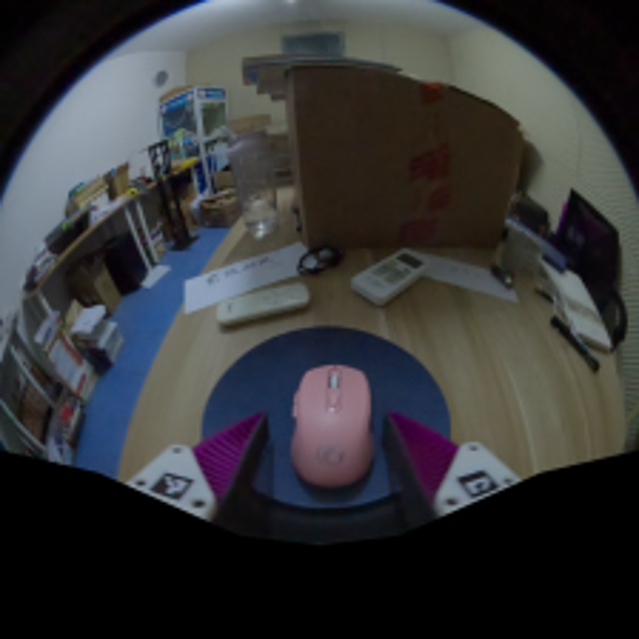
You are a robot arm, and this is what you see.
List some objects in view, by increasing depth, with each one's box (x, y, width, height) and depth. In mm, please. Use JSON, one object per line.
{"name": "pink computer mouse", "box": [291, 365, 83, 123], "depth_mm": 152}
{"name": "dark blue round mousepad", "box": [203, 328, 248, 180], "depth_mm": 241}
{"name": "cardboard box", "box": [285, 66, 240, 182], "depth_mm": 298}
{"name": "white remote control", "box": [217, 282, 94, 43], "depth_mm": 311}
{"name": "white remote control", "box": [351, 248, 77, 57], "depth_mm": 318}
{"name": "white paper sheet", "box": [422, 254, 97, 48], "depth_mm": 354}
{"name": "clear plastic bottle", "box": [228, 131, 52, 109], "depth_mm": 358}
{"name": "white paper sheet", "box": [185, 242, 123, 72], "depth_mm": 362}
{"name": "cardboard box", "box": [200, 191, 40, 37], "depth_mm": 2275}
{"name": "cardboard box", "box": [211, 171, 23, 20], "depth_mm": 2606}

